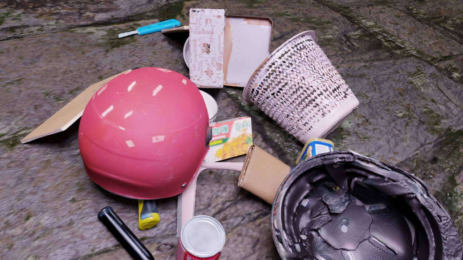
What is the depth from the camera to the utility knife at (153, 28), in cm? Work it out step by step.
Edge pixels: (118, 37), (179, 21)
Physical size across the view ≈ 18.7 cm
Apparent size = sqrt((179 - 118)^2 + (37 - 21)^2) = 63 px
Focal length ≈ 330 px
Depth = focal length * physical size / apparent size = 330 * 18.7 / 63 = 98.0 cm
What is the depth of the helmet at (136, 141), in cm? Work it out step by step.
Edge pixels: (77, 132), (211, 132)
Physical size across the view ≈ 21.4 cm
Apparent size = 211 - 77 = 134 px
Depth = focal length * physical size / apparent size = 330 * 21.4 / 134 = 52.7 cm
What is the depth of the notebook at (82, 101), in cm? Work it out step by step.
Edge pixels: (21, 141), (130, 69)
Physical size across the view ≈ 26.3 cm
Apparent size = sqrt((130 - 21)^2 + (141 - 69)^2) = 131 px
Depth = focal length * physical size / apparent size = 330 * 26.3 / 131 = 66.3 cm
